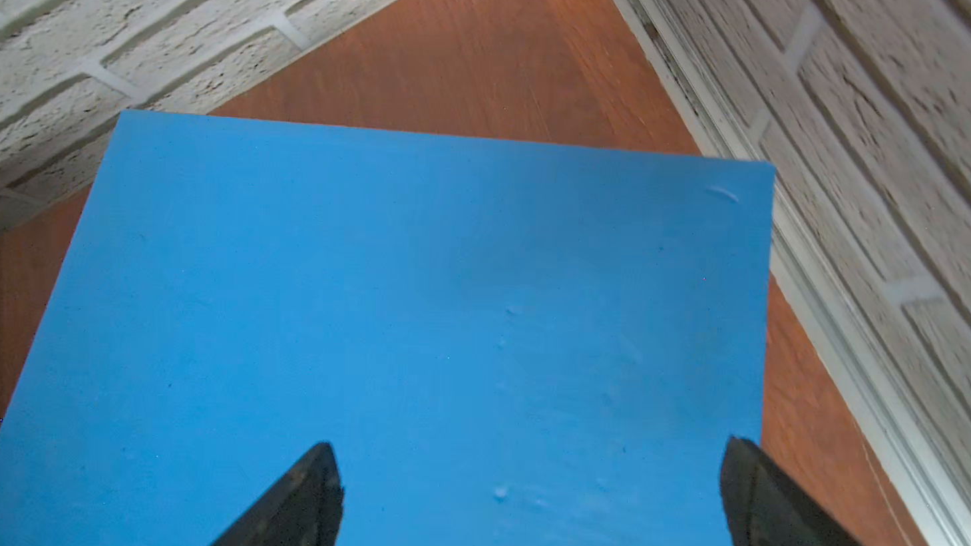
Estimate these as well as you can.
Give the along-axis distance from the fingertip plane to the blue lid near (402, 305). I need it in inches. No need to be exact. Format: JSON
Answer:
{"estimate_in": 3}
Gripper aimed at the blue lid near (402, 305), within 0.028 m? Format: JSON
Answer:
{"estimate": false}
